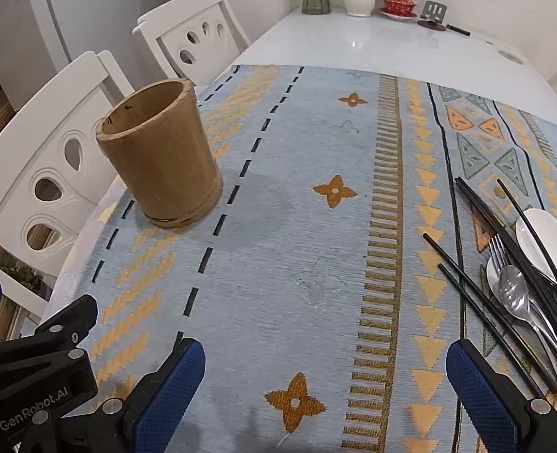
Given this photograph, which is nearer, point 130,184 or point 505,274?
point 505,274

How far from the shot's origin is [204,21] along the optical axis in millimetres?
619

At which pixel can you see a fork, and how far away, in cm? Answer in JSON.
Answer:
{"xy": [505, 255], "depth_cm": 22.7}

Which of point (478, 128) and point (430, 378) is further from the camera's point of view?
point (478, 128)

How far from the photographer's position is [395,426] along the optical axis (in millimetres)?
170

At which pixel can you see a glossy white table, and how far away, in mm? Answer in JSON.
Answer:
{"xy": [367, 42], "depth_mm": 600}

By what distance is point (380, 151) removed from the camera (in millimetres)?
336

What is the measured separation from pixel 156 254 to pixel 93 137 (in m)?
0.264

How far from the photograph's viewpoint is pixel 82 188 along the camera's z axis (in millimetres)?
381

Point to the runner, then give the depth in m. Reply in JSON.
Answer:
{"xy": [310, 264], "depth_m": 0.261}

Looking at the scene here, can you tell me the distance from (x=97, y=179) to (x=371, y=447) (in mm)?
486

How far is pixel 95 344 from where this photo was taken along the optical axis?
0.238 m

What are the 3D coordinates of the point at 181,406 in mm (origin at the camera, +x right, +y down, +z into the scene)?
(-36, 60, 86)

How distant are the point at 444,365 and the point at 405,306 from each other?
6.1cm

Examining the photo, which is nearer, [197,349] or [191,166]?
[197,349]

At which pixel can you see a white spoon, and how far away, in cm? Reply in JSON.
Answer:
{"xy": [546, 245], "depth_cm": 21.1}

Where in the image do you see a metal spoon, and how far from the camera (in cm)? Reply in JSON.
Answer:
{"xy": [514, 291], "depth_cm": 19.4}

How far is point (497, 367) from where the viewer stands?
0.583 feet

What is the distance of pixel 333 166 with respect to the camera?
1.078ft

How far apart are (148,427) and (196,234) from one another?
24.1 cm

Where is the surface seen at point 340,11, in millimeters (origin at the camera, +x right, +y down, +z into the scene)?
(175, -745, 813)

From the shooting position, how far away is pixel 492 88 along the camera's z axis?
0.458 meters
